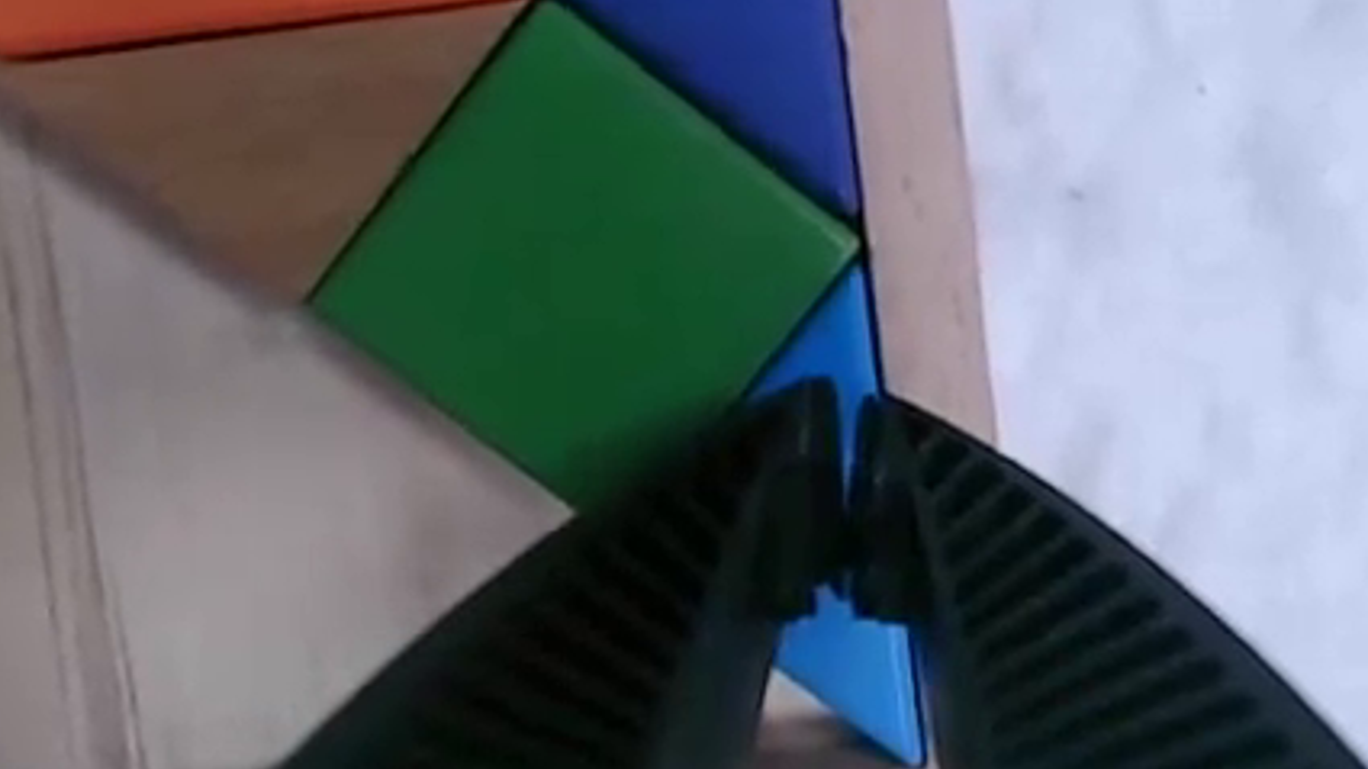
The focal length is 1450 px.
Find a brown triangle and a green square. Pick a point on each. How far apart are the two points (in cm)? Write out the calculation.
Brown triangle: pixel (271, 139), depth ≈ 13.1 cm
Green square: pixel (587, 268), depth ≈ 13.4 cm
Gap in the image plane ≈ 3.0 cm
Depth gap = 13.4 - 13.1 = 0.3 cm
Distance = √(gap in the image plane² + depth gap²) = √(3.0² + 0.3²) = 3.0 cm
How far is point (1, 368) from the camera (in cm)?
13.9
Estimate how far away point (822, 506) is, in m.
0.123
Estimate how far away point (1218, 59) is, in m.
0.143
